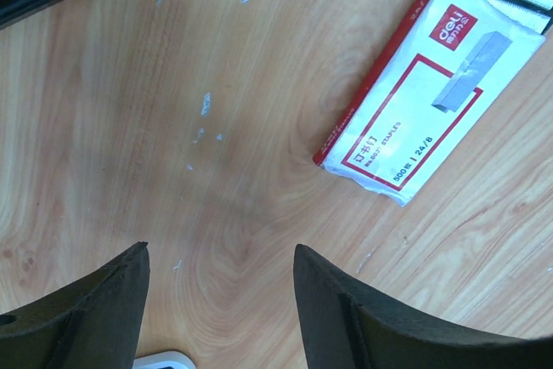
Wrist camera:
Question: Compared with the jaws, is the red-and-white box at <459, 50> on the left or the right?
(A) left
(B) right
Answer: (B)

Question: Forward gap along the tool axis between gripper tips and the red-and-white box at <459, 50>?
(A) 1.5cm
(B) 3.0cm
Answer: (B)

